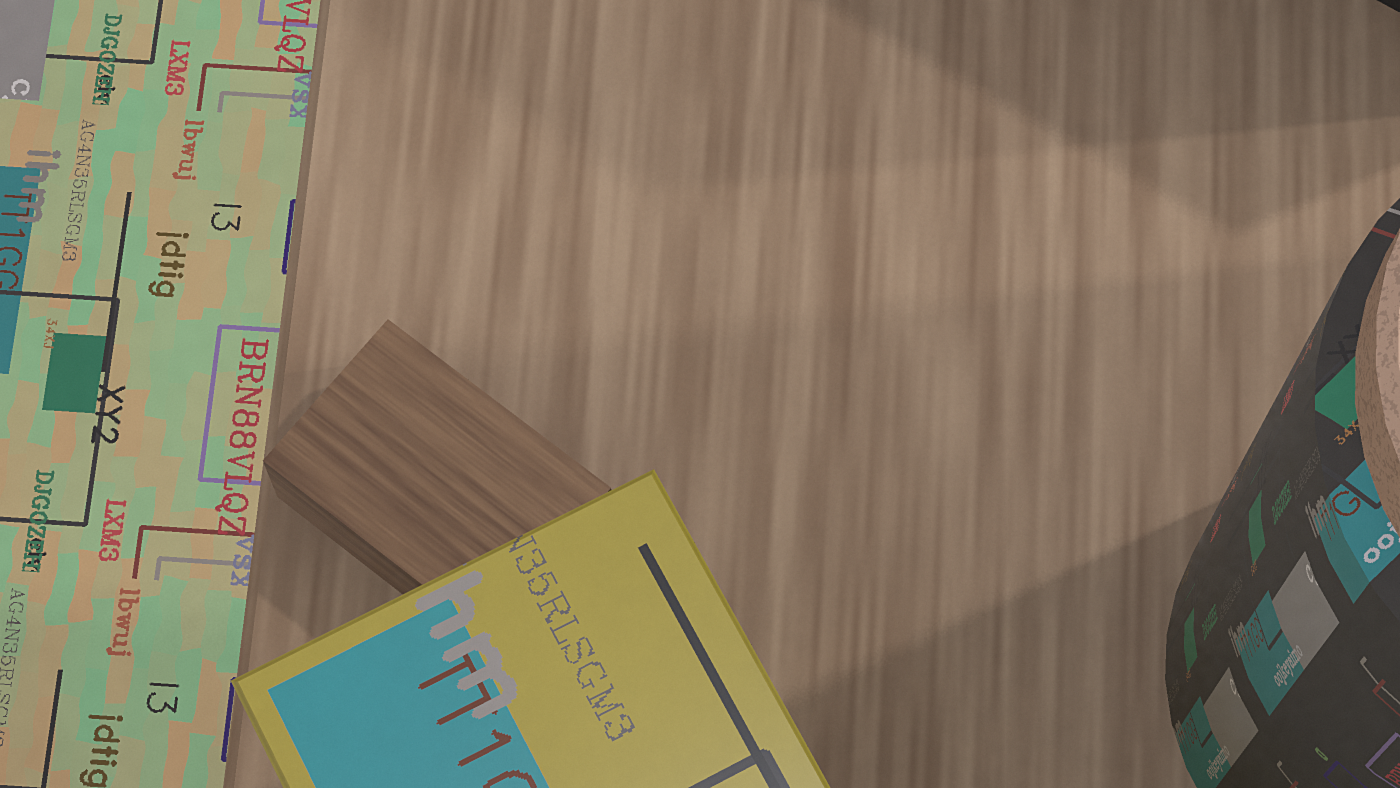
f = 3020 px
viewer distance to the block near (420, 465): 45cm
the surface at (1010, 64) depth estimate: 50cm
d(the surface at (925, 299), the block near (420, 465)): 9cm
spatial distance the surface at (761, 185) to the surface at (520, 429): 6cm
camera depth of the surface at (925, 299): 48cm
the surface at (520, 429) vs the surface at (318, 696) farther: the surface at (520, 429)
